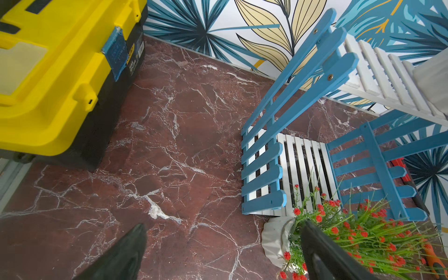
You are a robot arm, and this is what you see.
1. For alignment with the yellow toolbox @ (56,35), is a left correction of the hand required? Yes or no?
yes
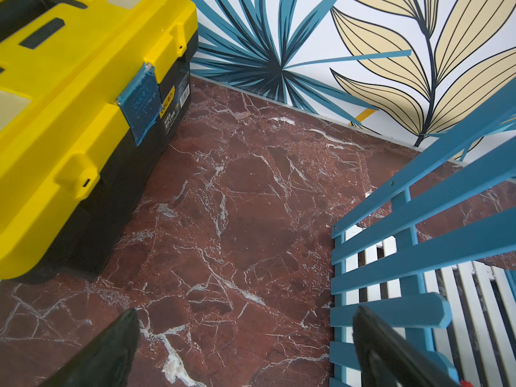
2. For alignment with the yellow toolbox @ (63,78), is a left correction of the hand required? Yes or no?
yes
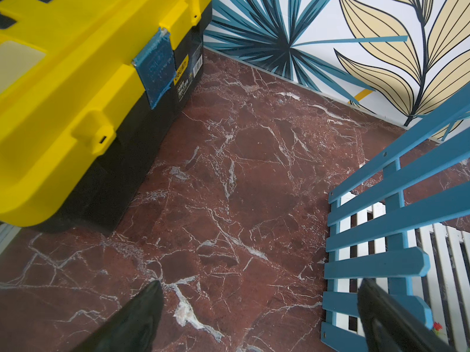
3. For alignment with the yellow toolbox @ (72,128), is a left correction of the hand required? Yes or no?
yes
